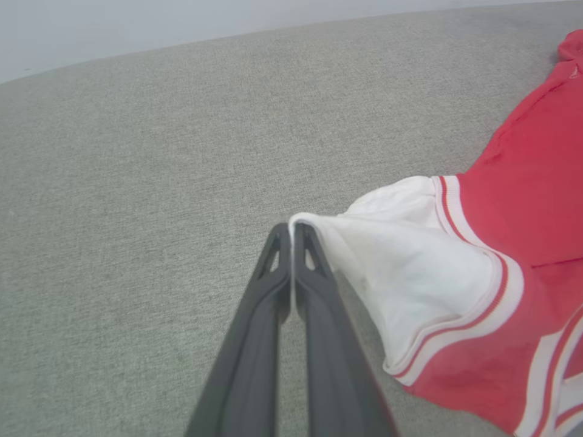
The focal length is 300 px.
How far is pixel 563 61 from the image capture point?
0.28m

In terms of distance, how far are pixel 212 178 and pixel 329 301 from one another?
0.18 metres

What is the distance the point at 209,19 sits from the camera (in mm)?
516

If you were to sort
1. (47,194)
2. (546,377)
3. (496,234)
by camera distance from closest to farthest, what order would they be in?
(546,377) → (496,234) → (47,194)

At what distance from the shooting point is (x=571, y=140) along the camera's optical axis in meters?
0.21

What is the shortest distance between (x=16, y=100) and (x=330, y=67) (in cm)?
36.2

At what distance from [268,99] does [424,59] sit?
176 millimetres

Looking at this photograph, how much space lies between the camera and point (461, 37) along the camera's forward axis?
0.33 m

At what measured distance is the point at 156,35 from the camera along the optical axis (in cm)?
52.3

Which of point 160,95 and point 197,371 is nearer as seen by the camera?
point 197,371

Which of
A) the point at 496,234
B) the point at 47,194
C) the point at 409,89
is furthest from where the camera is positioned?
the point at 409,89

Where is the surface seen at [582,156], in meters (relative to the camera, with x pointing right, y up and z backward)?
(0.220, 0.046, -0.203)

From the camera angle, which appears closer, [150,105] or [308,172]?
[308,172]

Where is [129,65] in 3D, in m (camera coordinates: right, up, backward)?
(-0.198, 0.188, -0.362)

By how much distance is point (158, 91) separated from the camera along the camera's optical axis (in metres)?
0.31

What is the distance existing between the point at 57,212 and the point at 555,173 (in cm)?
37.0

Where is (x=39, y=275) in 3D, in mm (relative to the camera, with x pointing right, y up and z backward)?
(-166, -38, -201)

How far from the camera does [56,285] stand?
7.74 inches

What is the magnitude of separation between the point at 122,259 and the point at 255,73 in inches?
8.87

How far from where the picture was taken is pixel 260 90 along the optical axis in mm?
291

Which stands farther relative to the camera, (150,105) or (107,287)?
(150,105)

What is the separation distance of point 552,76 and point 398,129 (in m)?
0.18

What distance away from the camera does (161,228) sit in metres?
0.21
